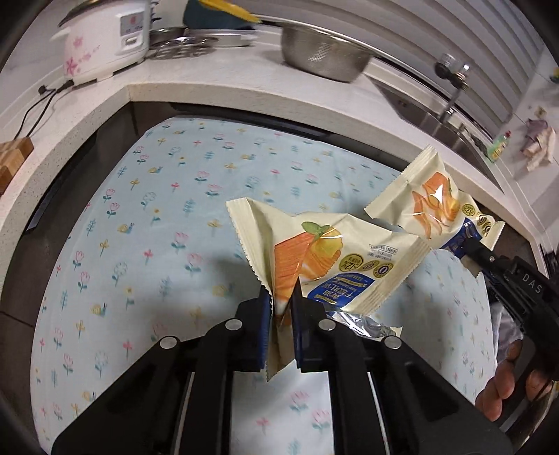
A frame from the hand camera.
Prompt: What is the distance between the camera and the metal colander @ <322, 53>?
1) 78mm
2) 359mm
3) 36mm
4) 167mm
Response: 2) 359mm

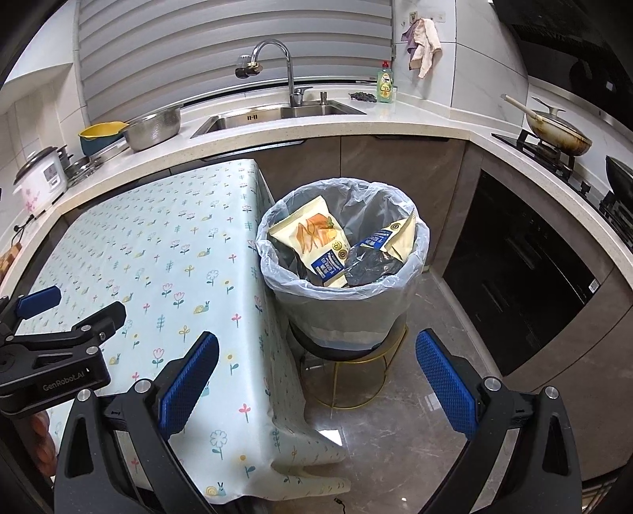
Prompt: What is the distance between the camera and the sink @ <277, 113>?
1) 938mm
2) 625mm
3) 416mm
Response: 1) 938mm

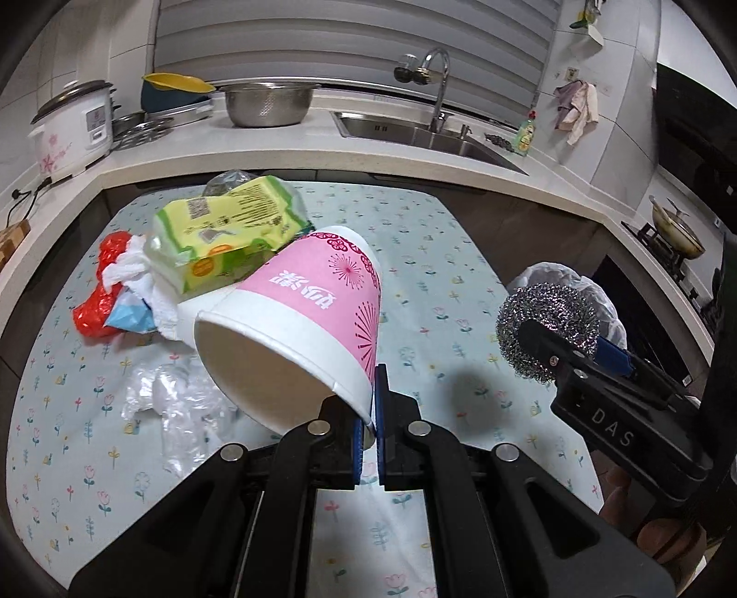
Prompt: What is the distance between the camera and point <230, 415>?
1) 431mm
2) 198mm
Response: 2) 198mm

